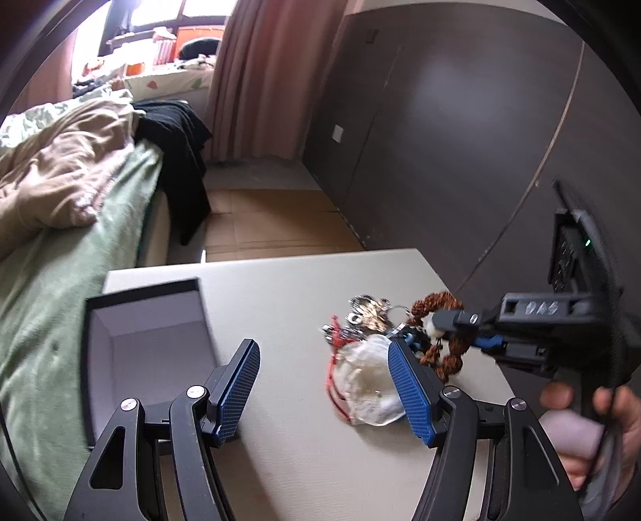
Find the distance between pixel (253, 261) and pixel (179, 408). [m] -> 0.231 m.
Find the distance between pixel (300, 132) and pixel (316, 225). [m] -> 0.784 m.
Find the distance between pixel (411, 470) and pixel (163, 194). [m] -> 0.852 m.
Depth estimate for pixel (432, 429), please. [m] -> 0.061 m.
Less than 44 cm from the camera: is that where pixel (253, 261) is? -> Yes.
